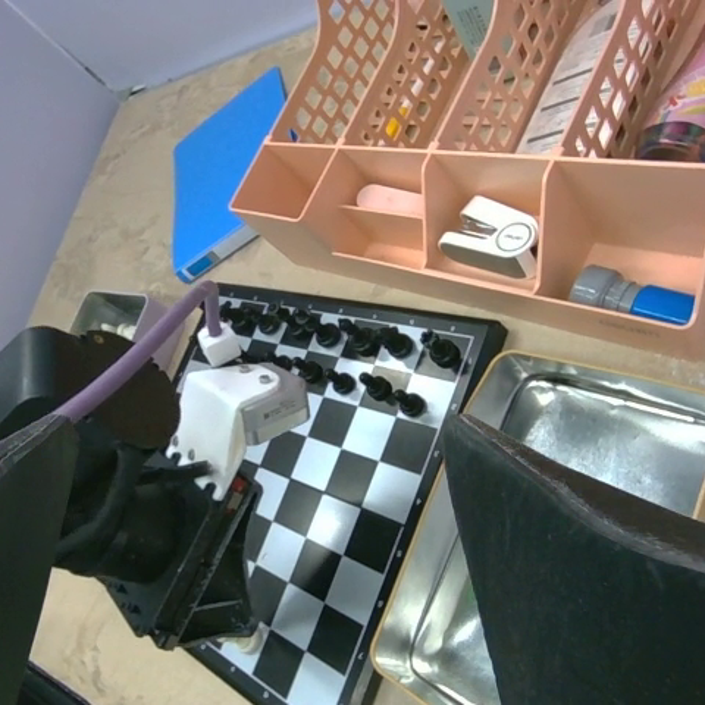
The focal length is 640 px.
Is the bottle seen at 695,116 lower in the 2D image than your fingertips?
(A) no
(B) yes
A
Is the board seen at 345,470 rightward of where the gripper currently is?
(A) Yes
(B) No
A
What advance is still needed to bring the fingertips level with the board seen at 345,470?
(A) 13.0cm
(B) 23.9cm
A
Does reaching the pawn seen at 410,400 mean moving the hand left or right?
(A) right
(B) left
A
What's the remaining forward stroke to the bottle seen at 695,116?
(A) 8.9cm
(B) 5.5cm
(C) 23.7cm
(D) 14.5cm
C
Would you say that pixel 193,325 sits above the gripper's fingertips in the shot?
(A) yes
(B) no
A
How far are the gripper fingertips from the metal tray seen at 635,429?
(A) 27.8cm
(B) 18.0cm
A
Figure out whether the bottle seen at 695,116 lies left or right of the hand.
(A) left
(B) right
B
